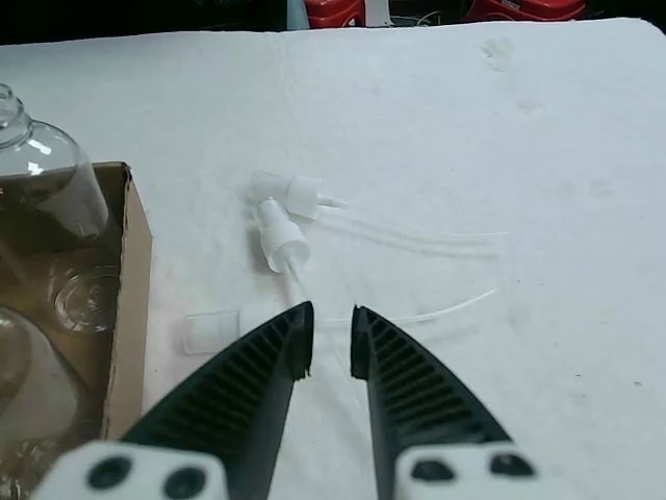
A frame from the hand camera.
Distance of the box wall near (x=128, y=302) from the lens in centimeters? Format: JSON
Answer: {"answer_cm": 18.6}
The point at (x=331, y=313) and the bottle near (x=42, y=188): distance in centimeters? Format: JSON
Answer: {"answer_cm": 13.3}
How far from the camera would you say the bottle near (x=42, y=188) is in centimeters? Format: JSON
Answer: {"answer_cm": 15.5}
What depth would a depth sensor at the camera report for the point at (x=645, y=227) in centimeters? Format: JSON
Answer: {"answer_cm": 28.9}
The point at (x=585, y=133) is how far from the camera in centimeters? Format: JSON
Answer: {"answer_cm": 34.6}
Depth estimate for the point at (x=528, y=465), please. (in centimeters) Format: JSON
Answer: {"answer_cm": 7.6}
